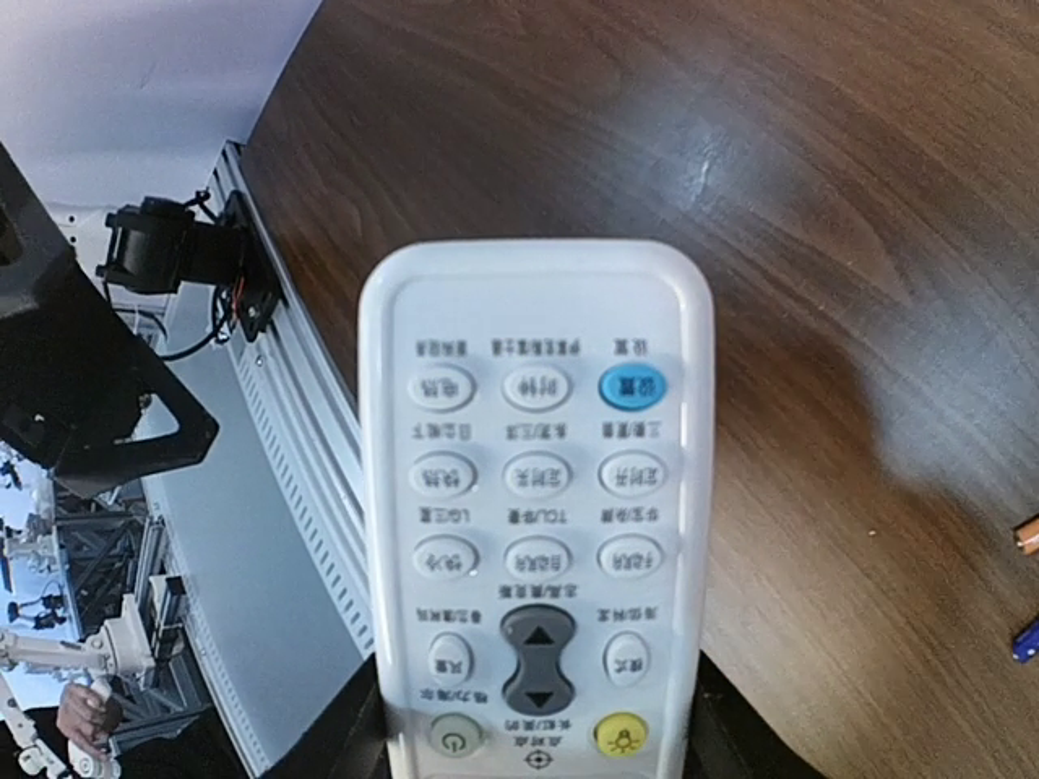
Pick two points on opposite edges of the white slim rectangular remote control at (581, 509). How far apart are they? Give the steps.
Physical size ~ 4.7 cm
Edges: (367, 509), (708, 509)
Size in the image = 708 - 367 = 341 px
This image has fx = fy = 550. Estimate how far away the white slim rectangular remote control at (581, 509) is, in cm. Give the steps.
Depth = focal length * physical size / size in the image = 550 * 4.7 / 341 = 7.6 cm
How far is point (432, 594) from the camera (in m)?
0.07
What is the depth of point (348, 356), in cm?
39.0
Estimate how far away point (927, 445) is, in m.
0.17
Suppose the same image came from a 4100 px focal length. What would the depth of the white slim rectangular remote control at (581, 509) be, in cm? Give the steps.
Depth = focal length * physical size / size in the image = 4100 * 4.7 / 341 = 56.5 cm
